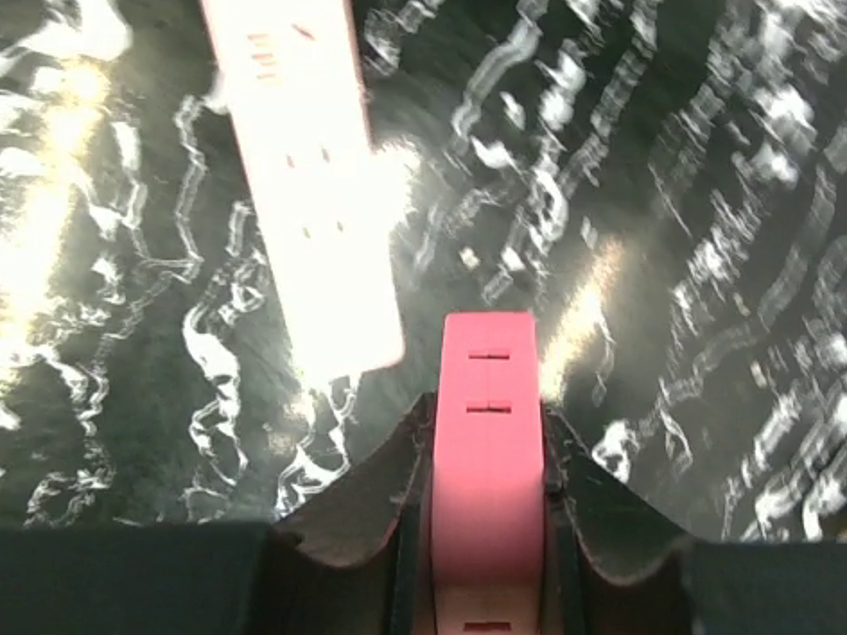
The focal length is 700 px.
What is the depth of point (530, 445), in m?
0.10
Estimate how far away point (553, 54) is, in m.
0.30
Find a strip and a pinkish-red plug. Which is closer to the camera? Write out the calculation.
Strip: at (291, 160), depth ≈ 24.9 cm
Pinkish-red plug: at (488, 463), depth ≈ 10.2 cm
Comparison: 10.2 < 24.9
Closer: pinkish-red plug
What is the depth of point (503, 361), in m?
0.12
